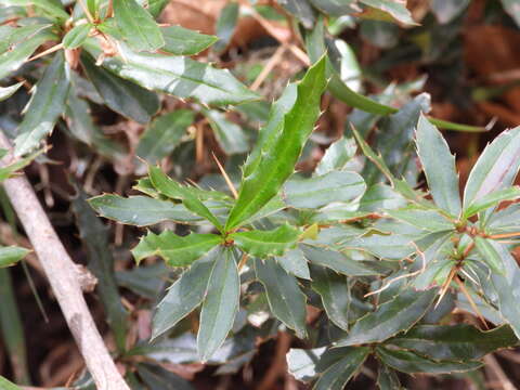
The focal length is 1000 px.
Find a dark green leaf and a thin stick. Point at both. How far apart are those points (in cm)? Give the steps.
Dark green leaf: at (178, 76), depth ≈ 23.8 cm
Thin stick: at (225, 178), depth ≈ 23.0 cm
Difference in the image plane ≈ 2.7 cm
Depth difference = 23.8 − 23.0 = 0.8 cm
Distance = √(difference in the image plane² + depth difference²) = √(2.7² + 0.8²) = 2.8 cm
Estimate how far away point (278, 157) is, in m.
0.21
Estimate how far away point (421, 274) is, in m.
0.22
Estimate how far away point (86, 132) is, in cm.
29.3
